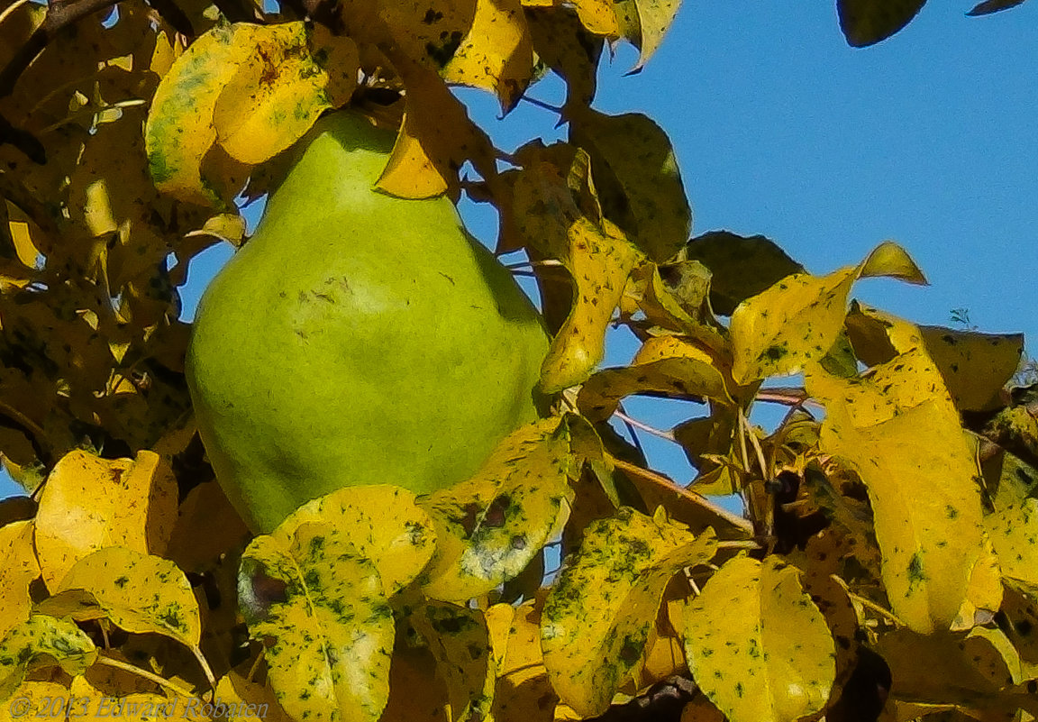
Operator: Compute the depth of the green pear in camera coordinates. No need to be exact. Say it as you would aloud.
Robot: Four hundred thirty-seven millimetres.
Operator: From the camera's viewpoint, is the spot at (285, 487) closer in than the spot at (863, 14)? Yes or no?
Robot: Yes.
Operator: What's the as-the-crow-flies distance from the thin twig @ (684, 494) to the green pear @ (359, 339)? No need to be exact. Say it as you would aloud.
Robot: Eighty-eight millimetres.
